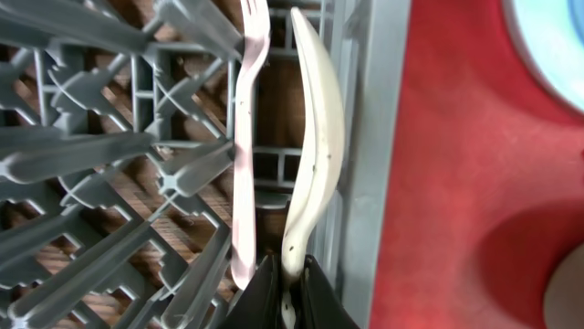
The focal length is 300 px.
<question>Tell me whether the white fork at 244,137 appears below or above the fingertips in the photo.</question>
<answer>above</answer>
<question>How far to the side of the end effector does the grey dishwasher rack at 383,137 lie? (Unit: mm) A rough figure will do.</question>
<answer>right by 25 mm</answer>
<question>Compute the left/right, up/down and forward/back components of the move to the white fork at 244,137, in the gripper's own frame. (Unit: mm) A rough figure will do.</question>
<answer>left by 22 mm / up by 22 mm / forward by 61 mm</answer>
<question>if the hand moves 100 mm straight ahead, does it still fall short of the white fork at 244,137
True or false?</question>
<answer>false</answer>
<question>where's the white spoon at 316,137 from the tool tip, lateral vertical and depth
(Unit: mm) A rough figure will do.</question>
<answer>right by 8 mm / up by 42 mm / forward by 8 mm</answer>
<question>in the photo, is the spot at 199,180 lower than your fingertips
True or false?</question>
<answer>false</answer>
